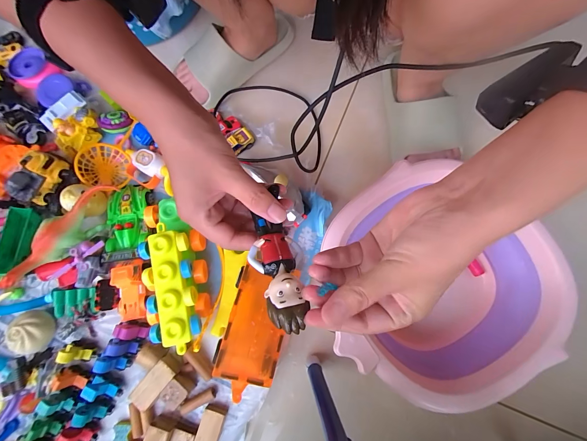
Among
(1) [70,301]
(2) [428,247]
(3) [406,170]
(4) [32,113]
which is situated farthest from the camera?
(4) [32,113]

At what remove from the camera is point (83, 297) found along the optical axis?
39.8 cm

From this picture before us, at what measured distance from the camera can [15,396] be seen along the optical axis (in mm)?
380

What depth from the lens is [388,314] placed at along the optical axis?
191 millimetres

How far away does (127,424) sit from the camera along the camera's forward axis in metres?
0.368

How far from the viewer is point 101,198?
17.13 inches

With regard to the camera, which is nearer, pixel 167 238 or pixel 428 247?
pixel 428 247

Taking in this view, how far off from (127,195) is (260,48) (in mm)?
317

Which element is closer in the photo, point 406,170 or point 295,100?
point 406,170

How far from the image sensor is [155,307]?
1.193 ft

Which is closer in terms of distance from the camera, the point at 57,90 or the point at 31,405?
the point at 31,405

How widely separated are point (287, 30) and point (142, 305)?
1.695 ft

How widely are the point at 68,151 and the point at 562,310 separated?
2.353 feet

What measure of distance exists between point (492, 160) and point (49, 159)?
532 millimetres

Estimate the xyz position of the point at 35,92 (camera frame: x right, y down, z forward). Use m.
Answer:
(-0.450, -0.223, 0.483)

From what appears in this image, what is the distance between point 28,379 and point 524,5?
2.117 ft

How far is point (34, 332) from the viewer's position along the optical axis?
38.0 cm

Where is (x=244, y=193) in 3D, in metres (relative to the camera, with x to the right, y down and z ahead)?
(-0.037, -0.020, 0.210)

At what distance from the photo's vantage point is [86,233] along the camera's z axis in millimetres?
402

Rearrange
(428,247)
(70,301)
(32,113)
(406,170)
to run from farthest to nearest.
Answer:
(32,113) → (70,301) → (406,170) → (428,247)

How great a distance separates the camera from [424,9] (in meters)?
0.183

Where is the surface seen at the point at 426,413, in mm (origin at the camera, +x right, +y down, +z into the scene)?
(185, 268, 386)

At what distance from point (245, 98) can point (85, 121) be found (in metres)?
0.253
